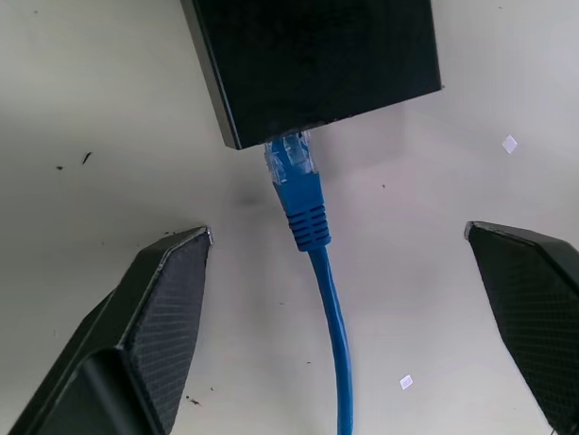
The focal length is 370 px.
Prompt: What's the distance from my viewpoint to the point at 406,84?
[A] 17.7 centimeters
[B] 5.9 centimeters
[C] 8.5 centimeters
[D] 12.2 centimeters
Response: C

Prompt: Where along the depth axis is the point at 527,269, counting from the camera?
[A] 15.9 centimeters
[B] 7.6 centimeters
Response: B

Prompt: Give an estimate of the distance between the point at 20,67 and the point at 350,410.
[A] 7.2 centimeters
[B] 12.7 centimeters
[C] 22.6 centimeters
[D] 4.0 centimeters
Response: B

Prompt: Is the distance from the camera to the point at 267,141 smaller than the distance from the camera to the point at 350,410?
[A] No
[B] Yes
Response: B

Prompt: So how far away from us is the point at 533,317 in this picture?
[A] 11.0 centimeters
[B] 16.2 centimeters
[C] 23.9 centimeters
[D] 7.4 centimeters
Response: D

Prompt: Need depth of the point at 20,67 from the camera.
[A] 2.1 centimeters
[B] 3.2 centimeters
[C] 5.1 centimeters
[D] 8.0 centimeters
Response: D

Prompt: please estimate depth for the point at 312,205
[A] 20.5 centimeters
[B] 9.4 centimeters
[C] 97.0 centimeters
[D] 44.6 centimeters
Response: B

